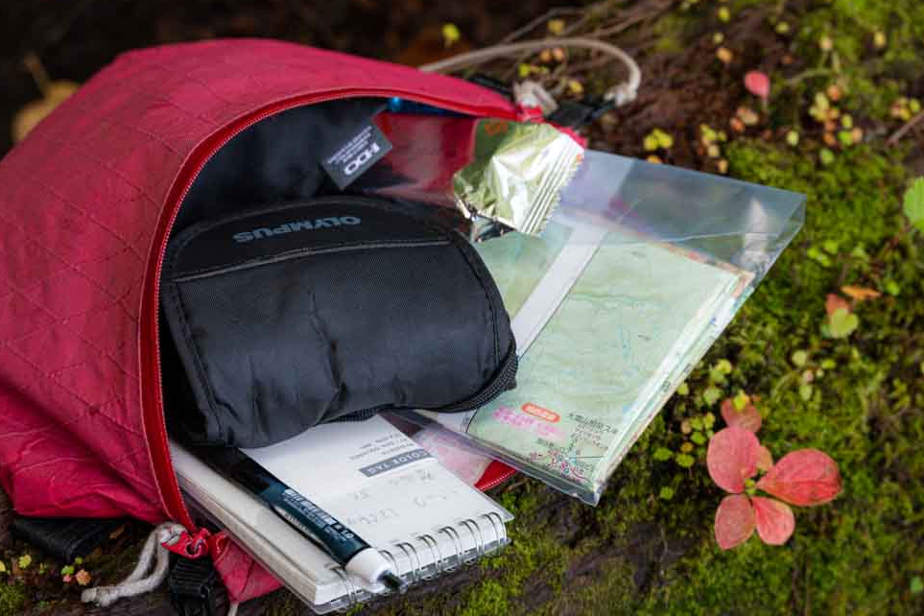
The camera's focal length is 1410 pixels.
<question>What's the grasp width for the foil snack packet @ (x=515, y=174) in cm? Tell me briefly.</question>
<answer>My estimate is 5.2 cm.</answer>
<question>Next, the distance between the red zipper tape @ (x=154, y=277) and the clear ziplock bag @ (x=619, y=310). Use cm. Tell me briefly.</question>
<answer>Roughly 19.4 cm in a straight line.</answer>
